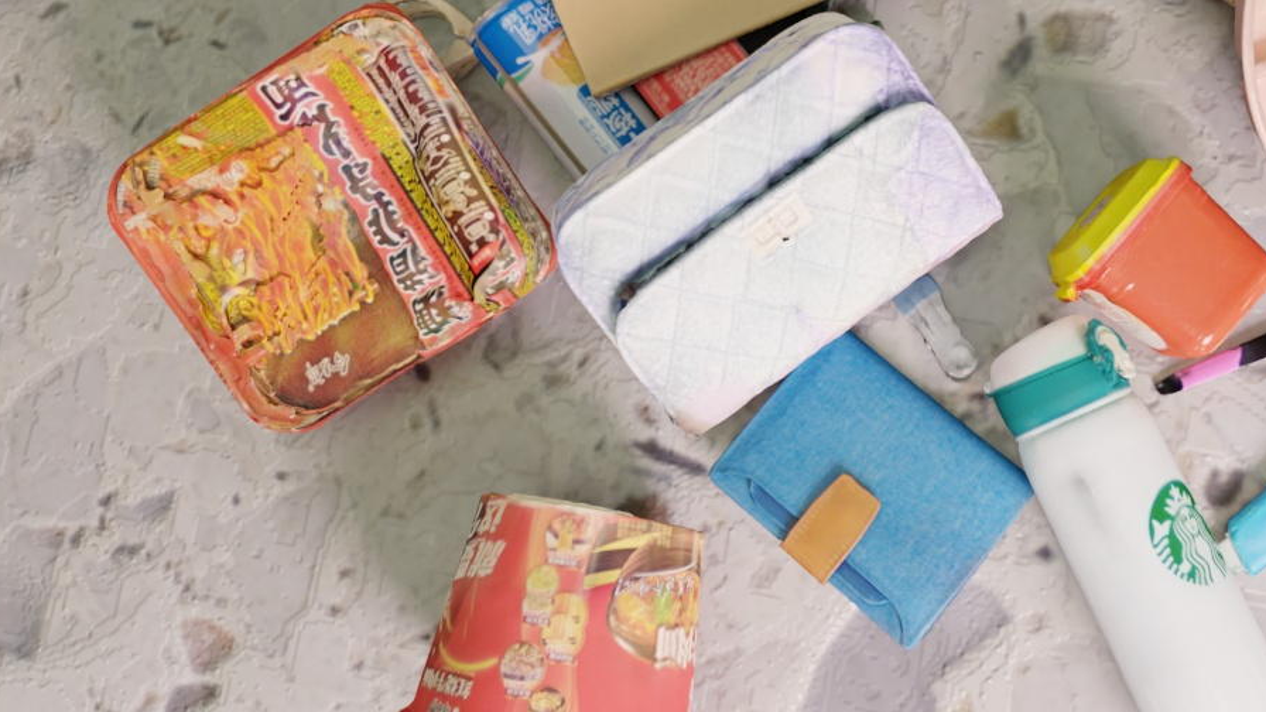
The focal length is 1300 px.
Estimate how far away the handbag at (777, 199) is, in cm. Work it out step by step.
Endpoints: (603, 333), (931, 96)
Actual span ≈ 19.3 cm
Span in the image = √((931 - 603)² + (333 - 96)²) = 405 px
Depth = focal length · actual span / span in the image = 1300 · 19.3 / 405 = 62.0 cm
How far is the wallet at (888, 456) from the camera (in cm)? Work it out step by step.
Endpoints: (768, 398), (976, 571)
Actual span ≈ 13.4 cm
Span in the image = √((976 - 768)² + (571 - 398)²) = 271 px
Depth = focal length · actual span / span in the image = 1300 · 13.4 / 271 = 64.3 cm
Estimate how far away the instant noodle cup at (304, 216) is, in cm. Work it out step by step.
Endpoints: (181, 326), (485, 128)
Actual span ≈ 18.6 cm
Span in the image = √((485 - 181)² + (326 - 128)²) = 363 px
Depth = focal length · actual span / span in the image = 1300 · 18.6 / 363 = 66.6 cm
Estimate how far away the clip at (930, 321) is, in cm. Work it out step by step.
Endpoints: (908, 286), (974, 372)
Actual span ≈ 5.5 cm
Span in the image = √((974 - 908)² + (372 - 286)²) = 108 px
Depth = focal length · actual span / span in the image = 1300 · 5.5 / 108 = 66.2 cm
